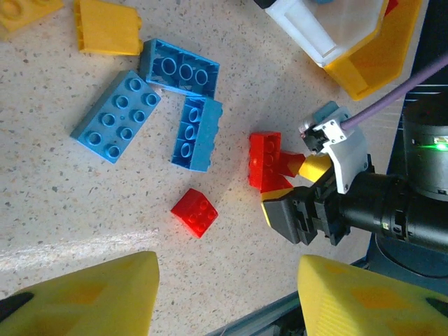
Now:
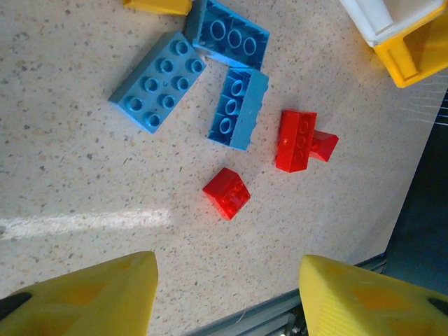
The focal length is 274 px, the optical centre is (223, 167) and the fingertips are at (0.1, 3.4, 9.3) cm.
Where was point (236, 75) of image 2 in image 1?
[193, 103]
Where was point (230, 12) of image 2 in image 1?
[179, 49]
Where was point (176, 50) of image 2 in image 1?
[130, 87]
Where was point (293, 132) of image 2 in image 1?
[260, 152]
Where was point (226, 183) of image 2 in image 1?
[192, 203]
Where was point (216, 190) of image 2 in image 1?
[183, 210]
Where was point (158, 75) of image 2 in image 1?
[115, 111]
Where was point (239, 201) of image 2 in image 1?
[207, 219]
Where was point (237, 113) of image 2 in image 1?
[195, 138]
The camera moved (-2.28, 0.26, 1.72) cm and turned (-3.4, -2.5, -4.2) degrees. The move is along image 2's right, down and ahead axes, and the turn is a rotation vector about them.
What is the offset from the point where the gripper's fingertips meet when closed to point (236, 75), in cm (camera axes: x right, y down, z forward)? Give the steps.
Same point in image 1: (193, 103)
Lens distortion: small
Without the rotation = (193, 103) rotated by (3.4, 2.5, 4.2) degrees = (210, 84)
Disparity in x = 210 - 236 = -26 px
Pixels from centre = 210 - 223 = -13 px
Depth = (focal length * move right - pixels from centre * move ahead) / disparity = (274 * (-2.28) - (-13) * 1.72) / (-26) = (-624.72 - (-22.36)) / (-26) = -602.36 / (-26) = 23.2 cm
Right of the camera = (x - centre x) * depth / focal length = (236 - 223) * 23.2 / 274 = 1.1 cm
Down from the camera = (y - centre y) * depth / focal length = (75 - 167) * 23.2 / 274 = -7.8 cm
Offset = (right, down, depth) - fingertips = (1.1, -7.8, 23.2) - (0.1, 3.4, 9.3) = (1.0, -11.2, 13.9) cm
Between the fingers? no
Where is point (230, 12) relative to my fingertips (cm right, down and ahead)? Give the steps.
Same point in image 1: (179, 49)
Lens distortion: small
Without the rotation = (179, 49) rotated by (3.4, 2.5, 4.2) degrees = (200, 27)
Disparity in x = 200 - 230 = -30 px
Pixels from centre = 200 - 223 = -23 px
Depth = (focal length * move right - pixels from centre * move ahead) / disparity = (274 * (-2.28) - (-23) * 1.72) / (-30) = (-624.72 - (-39.56)) / (-30) = -585.16 / (-30) = 19.5 cm
Right of the camera: about 0.5 cm
Down from the camera: about -11.2 cm
Offset = (right, down, depth) - fingertips = (0.5, -11.2, 19.5) - (0.1, 3.4, 9.3) = (0.4, -14.6, 10.2) cm
Between the fingers? no
